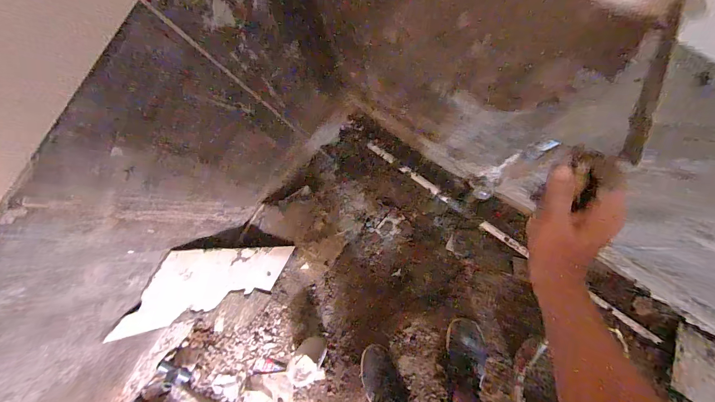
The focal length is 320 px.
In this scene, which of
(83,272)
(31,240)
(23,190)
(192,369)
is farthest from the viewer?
(192,369)

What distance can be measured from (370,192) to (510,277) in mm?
559

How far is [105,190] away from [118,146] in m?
0.071

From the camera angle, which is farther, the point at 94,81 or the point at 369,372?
the point at 369,372

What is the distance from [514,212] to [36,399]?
120.7 cm

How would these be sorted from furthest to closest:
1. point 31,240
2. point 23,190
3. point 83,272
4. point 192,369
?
1. point 192,369
2. point 83,272
3. point 31,240
4. point 23,190

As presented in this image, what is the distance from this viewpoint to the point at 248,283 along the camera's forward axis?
0.940m

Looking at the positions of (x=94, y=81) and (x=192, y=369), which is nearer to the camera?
(x=94, y=81)

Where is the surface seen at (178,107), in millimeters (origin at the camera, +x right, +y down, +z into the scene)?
(-268, -140, 481)

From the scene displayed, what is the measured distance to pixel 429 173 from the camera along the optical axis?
3.790 ft

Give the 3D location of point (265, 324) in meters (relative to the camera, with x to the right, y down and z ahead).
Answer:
(-0.304, 0.407, 1.061)

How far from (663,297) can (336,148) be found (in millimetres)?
1131

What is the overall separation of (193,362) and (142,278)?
551 mm

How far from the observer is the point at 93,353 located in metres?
0.633

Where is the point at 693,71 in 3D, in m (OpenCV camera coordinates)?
(0.297, -0.114, 0.283)

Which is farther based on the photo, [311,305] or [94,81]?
[311,305]

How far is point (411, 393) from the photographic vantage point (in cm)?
101.6

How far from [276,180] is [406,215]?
0.529 m

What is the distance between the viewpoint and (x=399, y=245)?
4.045ft

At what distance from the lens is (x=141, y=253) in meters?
0.585

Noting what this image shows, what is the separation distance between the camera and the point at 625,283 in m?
1.038

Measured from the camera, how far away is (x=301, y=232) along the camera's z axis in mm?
1057

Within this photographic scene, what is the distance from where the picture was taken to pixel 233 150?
2.170 ft
